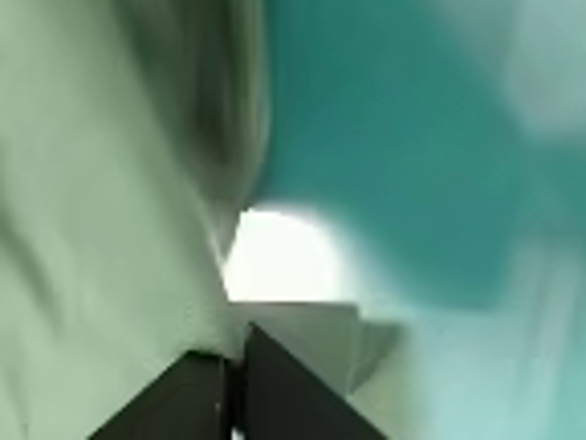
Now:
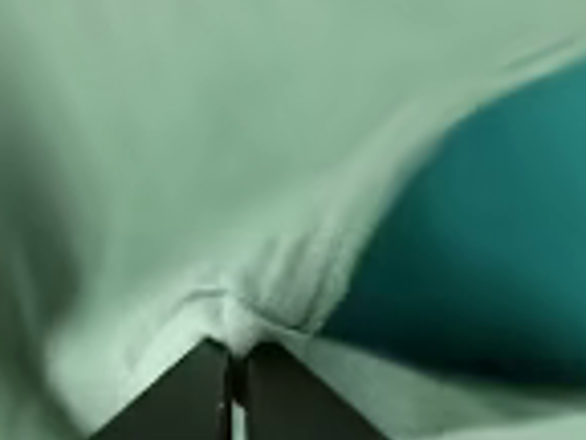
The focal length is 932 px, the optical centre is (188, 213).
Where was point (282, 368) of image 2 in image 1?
on the gripper
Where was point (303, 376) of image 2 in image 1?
on the gripper
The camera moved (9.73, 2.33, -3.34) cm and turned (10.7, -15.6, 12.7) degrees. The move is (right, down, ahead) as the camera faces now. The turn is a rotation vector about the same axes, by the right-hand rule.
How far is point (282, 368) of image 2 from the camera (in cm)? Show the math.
In image 1: it moves with the camera, so can't triangulate
Depth ≈ 14.7 cm
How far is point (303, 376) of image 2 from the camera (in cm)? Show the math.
In image 1: it moves with the camera, so can't triangulate
Depth ≈ 14.3 cm
